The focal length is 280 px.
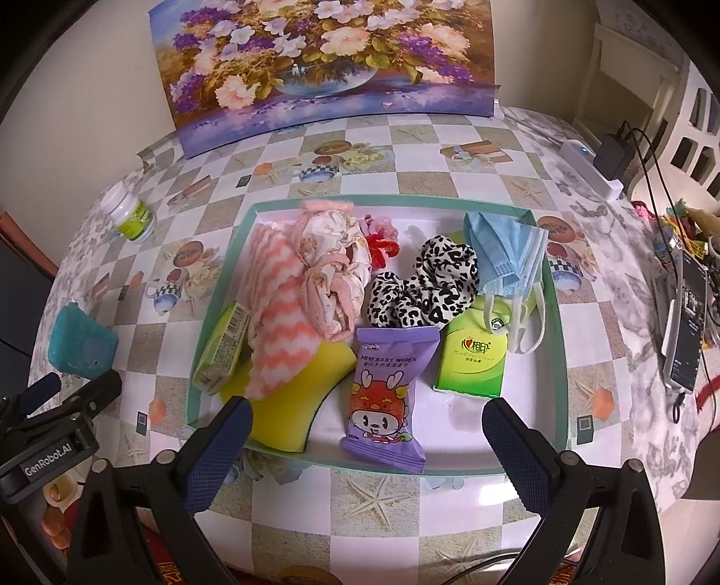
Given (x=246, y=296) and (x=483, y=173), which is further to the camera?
(x=483, y=173)

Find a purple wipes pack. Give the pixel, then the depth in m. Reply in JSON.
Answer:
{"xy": [387, 401], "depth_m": 0.159}

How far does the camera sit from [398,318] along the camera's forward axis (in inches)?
7.34

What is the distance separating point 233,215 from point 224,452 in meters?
0.308

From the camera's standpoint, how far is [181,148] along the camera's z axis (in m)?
0.421

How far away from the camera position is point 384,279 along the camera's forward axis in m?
0.207

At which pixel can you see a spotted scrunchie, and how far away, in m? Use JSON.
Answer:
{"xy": [423, 288], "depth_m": 0.194}

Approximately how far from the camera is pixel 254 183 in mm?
324

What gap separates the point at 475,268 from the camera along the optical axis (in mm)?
177

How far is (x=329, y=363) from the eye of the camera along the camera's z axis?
18.1 centimetres

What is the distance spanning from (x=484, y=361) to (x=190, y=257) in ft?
1.093

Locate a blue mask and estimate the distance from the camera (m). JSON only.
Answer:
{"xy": [504, 252], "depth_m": 0.168}

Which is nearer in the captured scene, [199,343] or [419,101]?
[199,343]

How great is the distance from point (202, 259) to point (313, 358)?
21.4 centimetres

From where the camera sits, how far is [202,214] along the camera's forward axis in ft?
1.038

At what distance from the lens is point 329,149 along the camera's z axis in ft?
1.097

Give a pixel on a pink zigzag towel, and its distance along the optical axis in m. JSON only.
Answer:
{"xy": [275, 324], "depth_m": 0.172}

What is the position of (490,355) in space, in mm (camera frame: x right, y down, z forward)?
(87, 27, 176)

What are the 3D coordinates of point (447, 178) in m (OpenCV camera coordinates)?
(0.098, -0.163, 0.287)

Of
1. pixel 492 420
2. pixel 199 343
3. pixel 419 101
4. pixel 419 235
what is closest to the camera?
pixel 492 420

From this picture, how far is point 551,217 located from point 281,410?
1.096 feet

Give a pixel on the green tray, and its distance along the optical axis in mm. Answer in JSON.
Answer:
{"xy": [556, 342], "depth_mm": 179}

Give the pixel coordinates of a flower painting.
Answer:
(324, 63)
